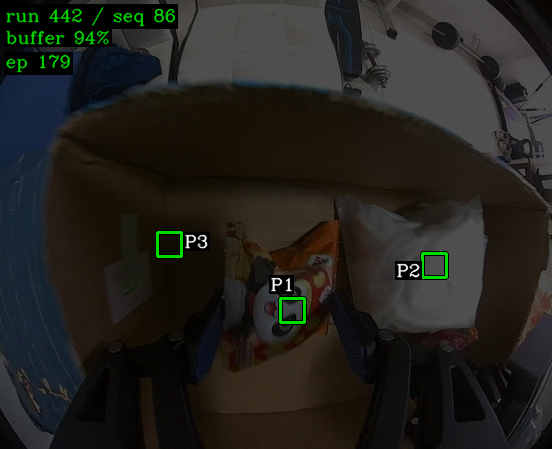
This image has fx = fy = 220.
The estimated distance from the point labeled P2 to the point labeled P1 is 92 mm.
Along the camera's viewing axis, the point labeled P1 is 100 mm out.
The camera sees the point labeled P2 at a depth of 106 mm.
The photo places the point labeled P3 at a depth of 148 mm.
